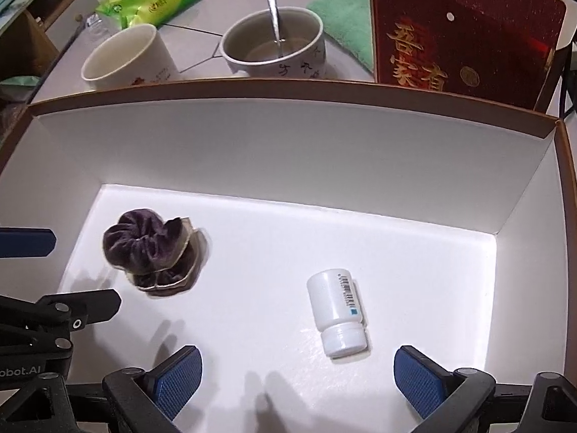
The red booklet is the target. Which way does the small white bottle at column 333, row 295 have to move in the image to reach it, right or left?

Right.

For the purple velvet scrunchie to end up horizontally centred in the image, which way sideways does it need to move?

Right.

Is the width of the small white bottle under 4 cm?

Yes.

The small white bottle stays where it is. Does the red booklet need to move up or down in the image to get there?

Down.

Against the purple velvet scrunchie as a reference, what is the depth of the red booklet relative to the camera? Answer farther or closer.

Closer.

